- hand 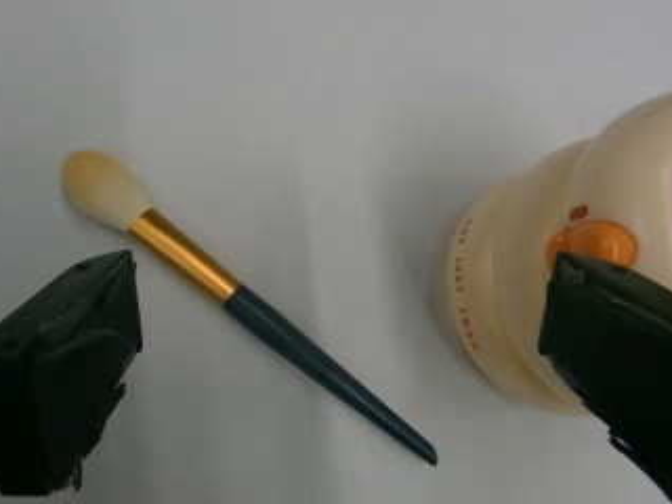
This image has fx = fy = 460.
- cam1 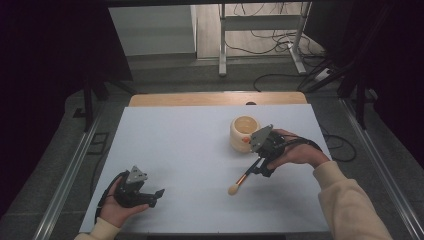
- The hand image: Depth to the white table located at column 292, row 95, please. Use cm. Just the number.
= 20.7
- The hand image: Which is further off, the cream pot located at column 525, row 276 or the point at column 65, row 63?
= point at column 65, row 63
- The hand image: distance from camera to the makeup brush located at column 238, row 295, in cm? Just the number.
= 17.2
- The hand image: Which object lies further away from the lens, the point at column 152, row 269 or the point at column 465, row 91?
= point at column 465, row 91
